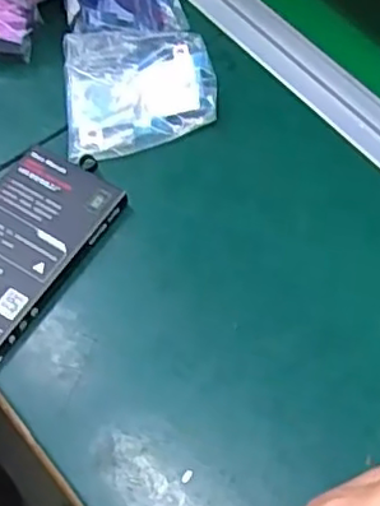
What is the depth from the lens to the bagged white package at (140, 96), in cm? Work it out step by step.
Edge pixels: (66, 96), (217, 96)
Actual size across the line of sight ~ 10.7 cm
Size in pixels = 217 - 66 = 151 px
Focal length ~ 760 px
Depth = focal length * actual size / size in pixels = 760 * 10.7 / 151 = 53.9 cm
